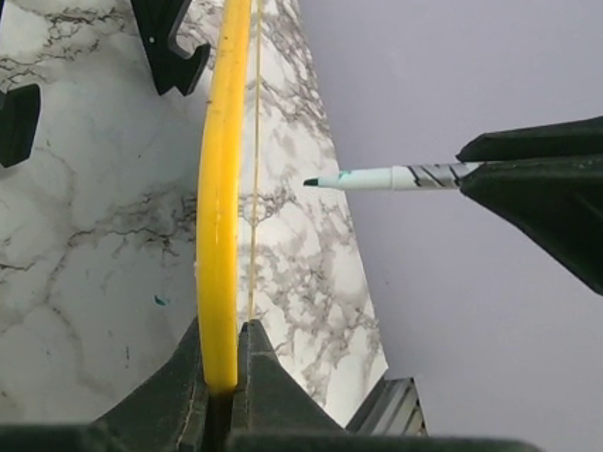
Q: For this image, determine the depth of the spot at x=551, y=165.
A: 0.205 metres
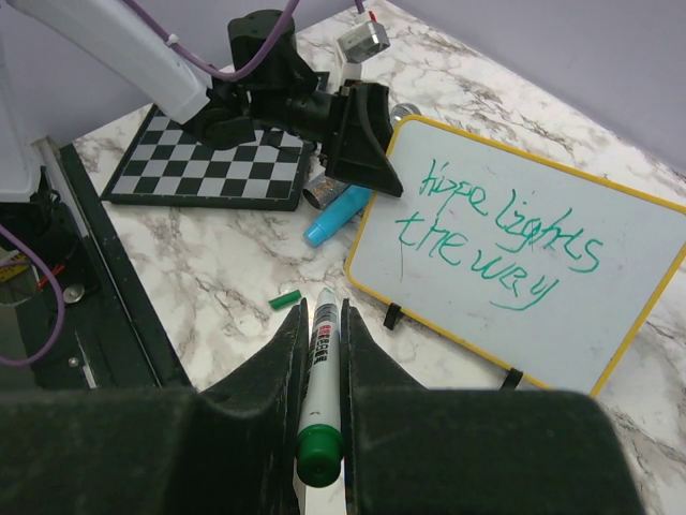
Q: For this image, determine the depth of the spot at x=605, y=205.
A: 0.385 metres
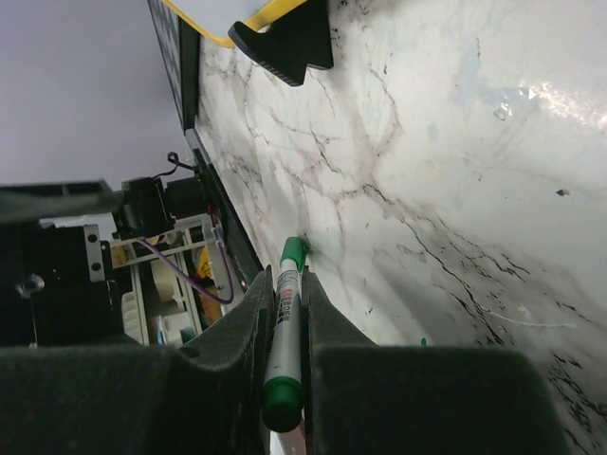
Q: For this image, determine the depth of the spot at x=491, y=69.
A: 0.080 metres
